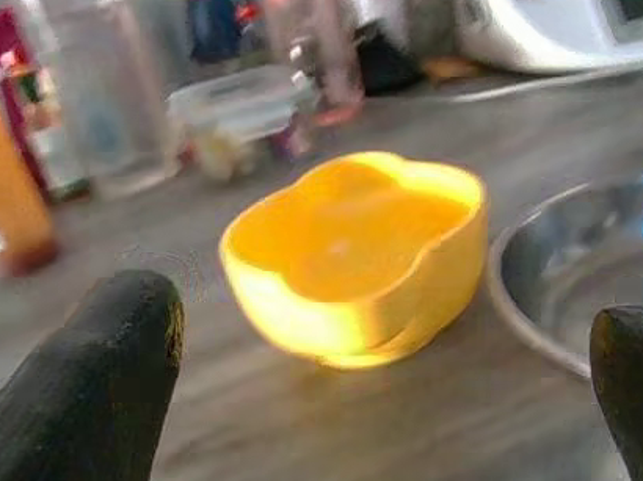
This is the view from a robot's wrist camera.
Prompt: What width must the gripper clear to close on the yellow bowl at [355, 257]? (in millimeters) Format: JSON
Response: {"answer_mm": 106}

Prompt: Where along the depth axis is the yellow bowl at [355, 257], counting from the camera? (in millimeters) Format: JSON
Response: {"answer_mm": 285}

